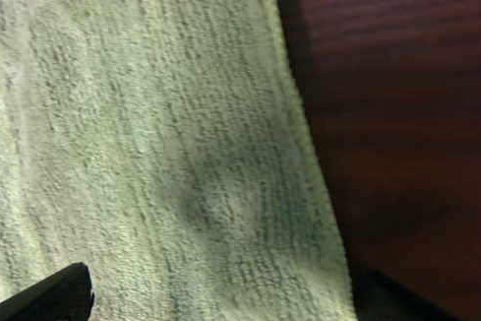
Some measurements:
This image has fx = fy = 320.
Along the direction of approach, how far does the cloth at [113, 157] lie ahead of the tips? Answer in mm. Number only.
49
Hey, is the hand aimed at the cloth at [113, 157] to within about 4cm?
no
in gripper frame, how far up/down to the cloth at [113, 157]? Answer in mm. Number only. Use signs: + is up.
24
